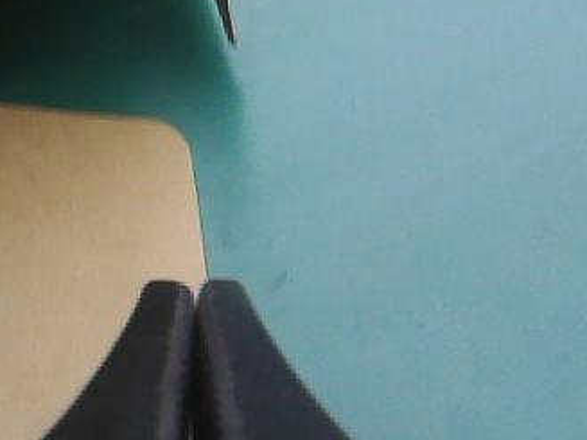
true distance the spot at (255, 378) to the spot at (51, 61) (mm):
280
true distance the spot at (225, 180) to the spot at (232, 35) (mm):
63
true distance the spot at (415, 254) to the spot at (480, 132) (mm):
55
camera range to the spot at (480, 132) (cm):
33.2
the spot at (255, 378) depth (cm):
9.4
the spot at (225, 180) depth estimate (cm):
32.2
